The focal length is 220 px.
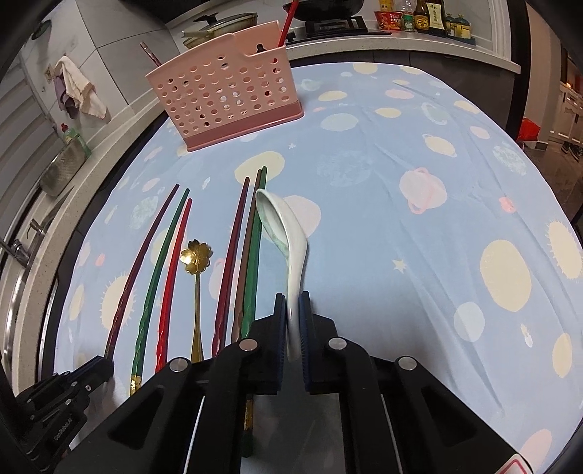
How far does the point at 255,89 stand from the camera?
23.2 centimetres

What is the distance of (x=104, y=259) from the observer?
0.701 feet

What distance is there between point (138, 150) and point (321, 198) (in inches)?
22.14

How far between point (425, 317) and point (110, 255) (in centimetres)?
32.3

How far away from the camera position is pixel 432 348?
0.319 ft

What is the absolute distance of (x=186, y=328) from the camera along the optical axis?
0.142 meters

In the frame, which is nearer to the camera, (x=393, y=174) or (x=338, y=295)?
(x=338, y=295)

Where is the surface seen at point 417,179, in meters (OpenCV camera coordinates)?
(0.104, -0.055, 0.163)

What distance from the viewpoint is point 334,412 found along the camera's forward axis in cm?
9.4

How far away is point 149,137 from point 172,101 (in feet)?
1.282

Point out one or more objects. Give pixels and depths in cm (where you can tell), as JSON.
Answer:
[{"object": "white ceramic spoon", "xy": [282, 233], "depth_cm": 15.8}, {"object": "red chopstick", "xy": [287, 22]}, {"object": "pink holder", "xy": [226, 98], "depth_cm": 23.5}]

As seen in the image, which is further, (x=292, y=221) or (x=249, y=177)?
(x=249, y=177)

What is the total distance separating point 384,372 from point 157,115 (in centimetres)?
78.7

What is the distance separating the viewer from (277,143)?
0.240 m

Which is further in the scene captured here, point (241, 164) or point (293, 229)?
point (241, 164)

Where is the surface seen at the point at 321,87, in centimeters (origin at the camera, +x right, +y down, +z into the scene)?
(5.0, -27.6, 32.5)

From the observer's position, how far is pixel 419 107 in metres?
0.231

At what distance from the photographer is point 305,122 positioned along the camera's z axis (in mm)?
257
